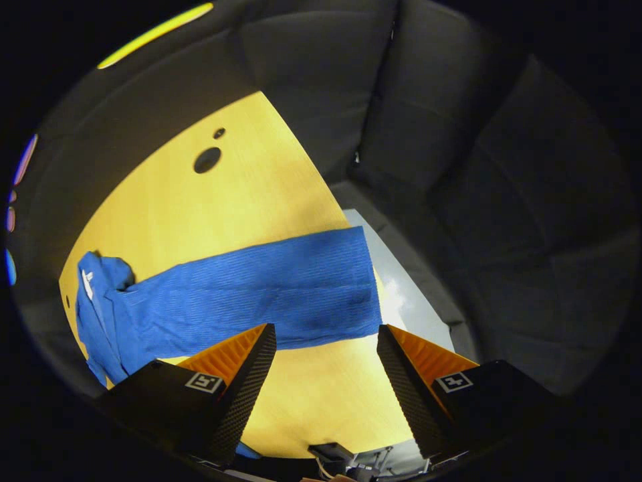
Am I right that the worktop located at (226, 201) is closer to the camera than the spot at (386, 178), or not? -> yes
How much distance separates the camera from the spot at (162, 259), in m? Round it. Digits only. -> 0.28
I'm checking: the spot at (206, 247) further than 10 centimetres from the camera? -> yes
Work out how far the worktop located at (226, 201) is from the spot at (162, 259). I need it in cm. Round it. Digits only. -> 16
